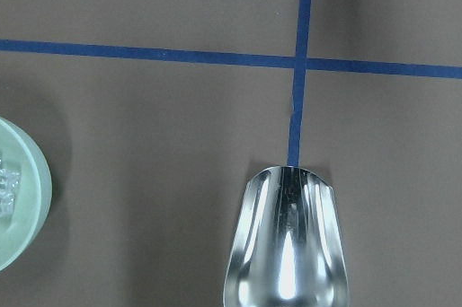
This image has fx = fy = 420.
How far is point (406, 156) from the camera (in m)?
0.356
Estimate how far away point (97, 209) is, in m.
0.369
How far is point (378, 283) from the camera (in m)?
0.358
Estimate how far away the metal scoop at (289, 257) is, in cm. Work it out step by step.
Physical span ≈ 9.3 cm
Opposite edges: (230, 257), (343, 257)
Span in pixels = 343 − 230 = 113 px
Distance from the camera = focal length × physical span ÷ span in pixels = 420 × 9.3 ÷ 113 = 34.6 cm
